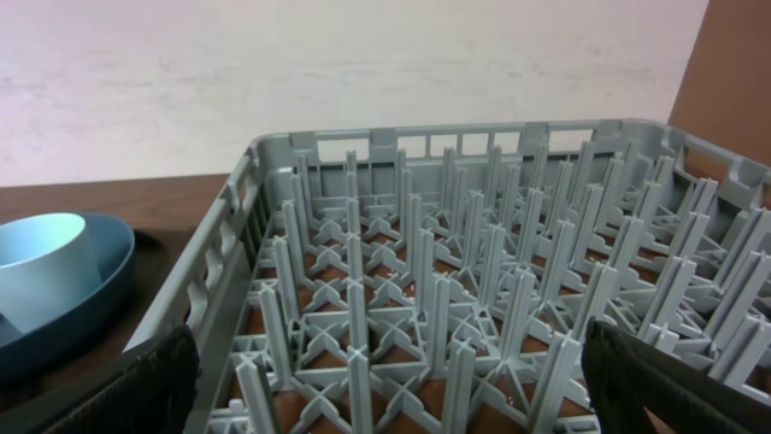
(1) Would a small move of the gripper to the camera's right take it farther from the light blue cup?
A: yes B: no
Solution: A
(2) Seen through the back of a slide of this image, which side holds the light blue cup, right or left?
A: left B: right
Solution: B
